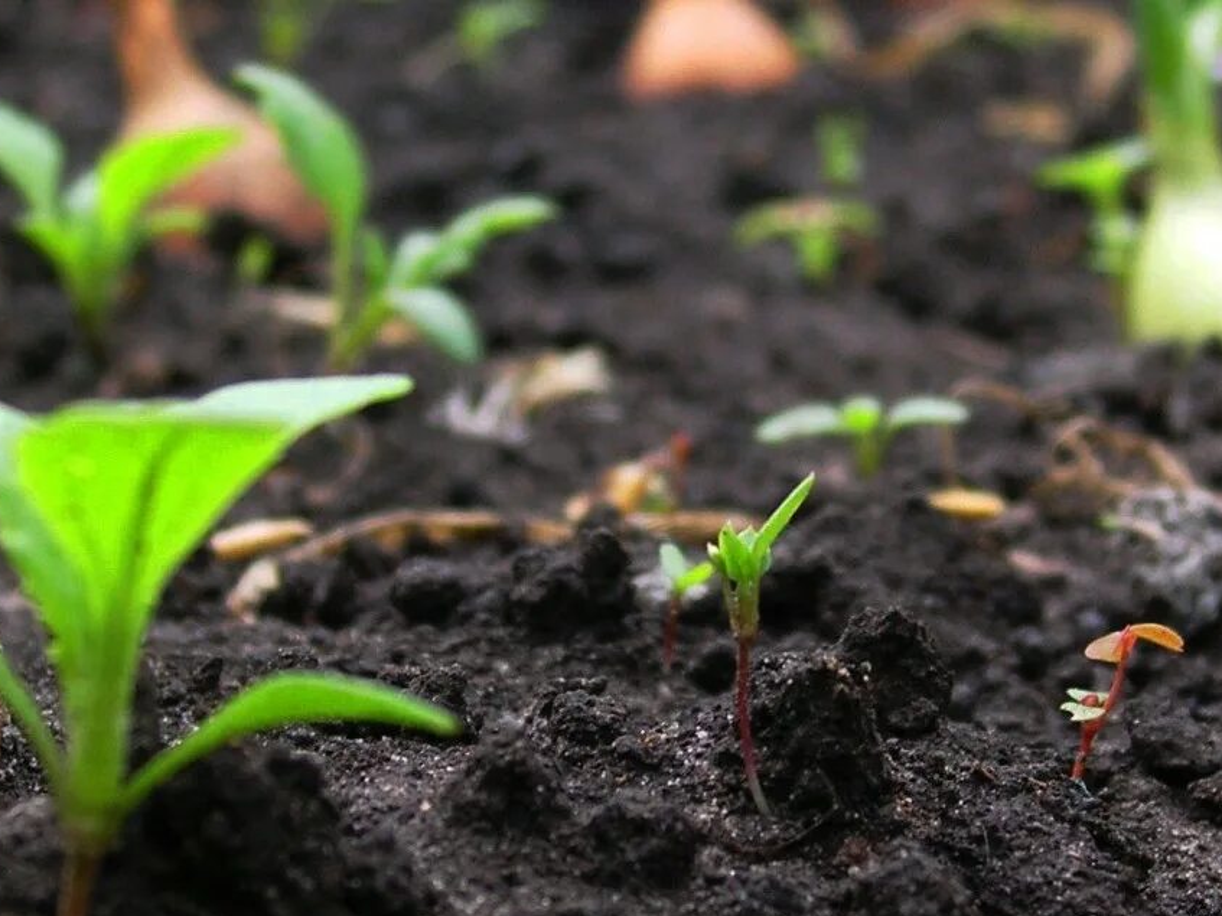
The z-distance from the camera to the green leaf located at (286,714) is 36.2 centimetres.
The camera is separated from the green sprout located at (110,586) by 35.8 centimetres.
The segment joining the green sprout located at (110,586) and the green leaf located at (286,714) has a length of 2.2 centimetres.
